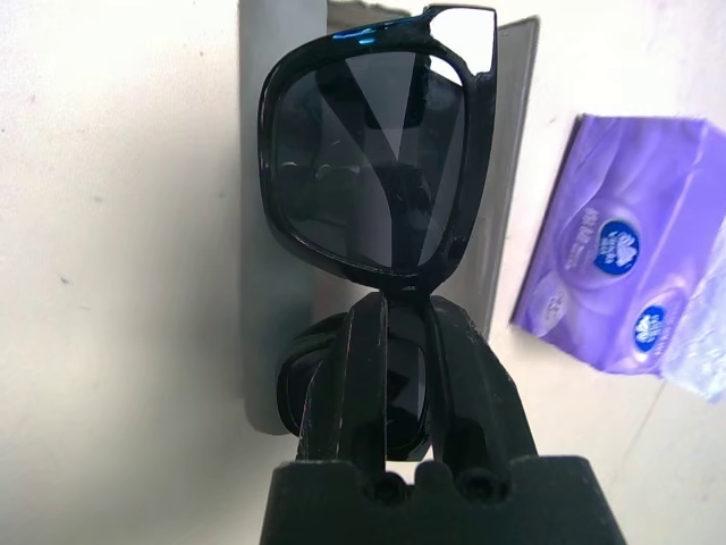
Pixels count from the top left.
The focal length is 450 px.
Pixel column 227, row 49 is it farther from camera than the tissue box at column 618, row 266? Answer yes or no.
no
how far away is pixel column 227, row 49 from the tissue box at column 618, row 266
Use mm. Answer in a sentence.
Going straight from the tissue box at column 618, row 266 to pixel column 227, row 49 covers 187 mm.
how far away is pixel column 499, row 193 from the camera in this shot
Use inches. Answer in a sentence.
The range from the camera to pixel column 499, row 193 is 6.3 in.
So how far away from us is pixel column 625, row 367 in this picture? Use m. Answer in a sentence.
In this image, the depth of pixel column 625, row 367 is roughly 0.209 m.
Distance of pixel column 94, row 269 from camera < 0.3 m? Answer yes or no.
yes
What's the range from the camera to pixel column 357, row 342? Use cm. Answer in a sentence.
Looking through the camera, pixel column 357, row 342 is about 9.9 cm away.
